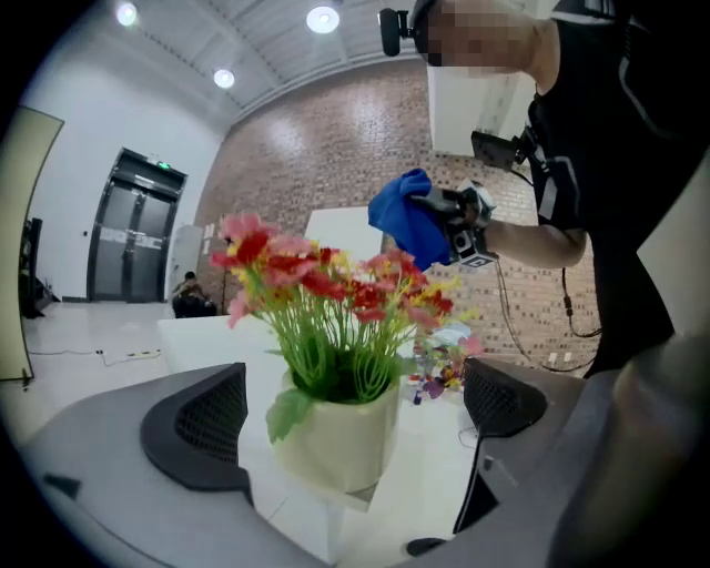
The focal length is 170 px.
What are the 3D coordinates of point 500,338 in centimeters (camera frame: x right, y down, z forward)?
(132.4, 53.0, 125.1)

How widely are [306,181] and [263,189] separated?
88.8 centimetres

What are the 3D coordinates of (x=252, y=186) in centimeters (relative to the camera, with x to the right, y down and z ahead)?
(-184.8, -166.0, 240.1)

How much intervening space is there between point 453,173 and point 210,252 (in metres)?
4.18

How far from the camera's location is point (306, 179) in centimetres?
202.9

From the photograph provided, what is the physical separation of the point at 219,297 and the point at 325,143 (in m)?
3.07

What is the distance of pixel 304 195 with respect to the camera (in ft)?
6.61

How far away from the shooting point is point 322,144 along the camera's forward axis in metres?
2.01

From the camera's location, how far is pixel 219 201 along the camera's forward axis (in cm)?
275.7

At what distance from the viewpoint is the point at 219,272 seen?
2520mm

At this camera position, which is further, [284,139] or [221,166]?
[221,166]

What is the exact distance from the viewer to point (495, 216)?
1.32 m

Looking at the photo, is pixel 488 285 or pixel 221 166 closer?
pixel 488 285

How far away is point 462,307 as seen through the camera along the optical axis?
1.39m

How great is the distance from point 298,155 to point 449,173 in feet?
6.99

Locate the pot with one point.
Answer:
[338,439]

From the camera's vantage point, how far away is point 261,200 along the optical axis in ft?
7.49

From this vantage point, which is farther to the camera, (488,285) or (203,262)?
(203,262)
